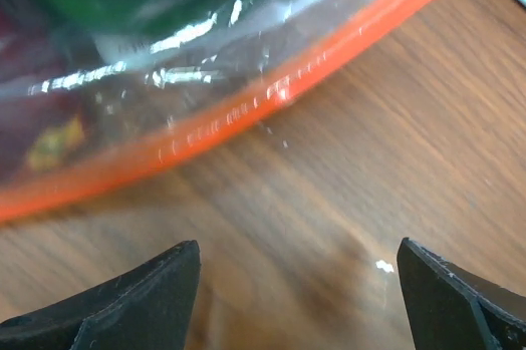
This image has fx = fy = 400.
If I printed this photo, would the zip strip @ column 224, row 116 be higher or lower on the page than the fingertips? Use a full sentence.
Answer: The zip strip @ column 224, row 116 is higher in the photo.
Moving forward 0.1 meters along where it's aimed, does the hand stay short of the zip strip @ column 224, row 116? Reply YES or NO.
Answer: NO
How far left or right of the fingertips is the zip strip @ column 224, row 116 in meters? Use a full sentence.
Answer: Laterally, the zip strip @ column 224, row 116 lies away from the gripper tips by 0.033 meters to the left.
